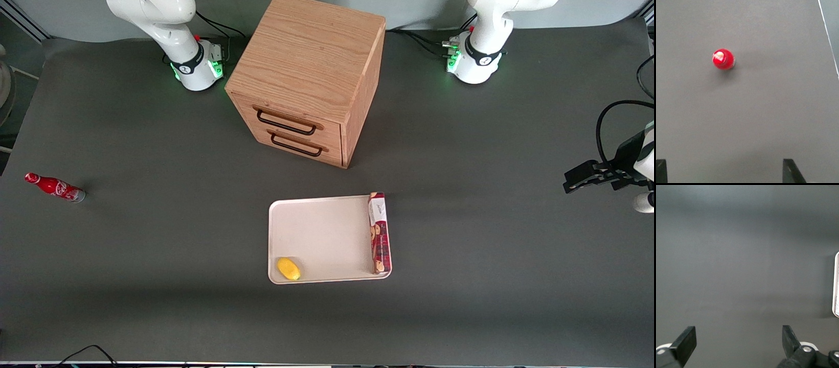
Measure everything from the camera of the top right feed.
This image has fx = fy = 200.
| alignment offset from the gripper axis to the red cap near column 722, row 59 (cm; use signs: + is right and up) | [-2, +9] |
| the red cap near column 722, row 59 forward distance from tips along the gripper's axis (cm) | 30 |
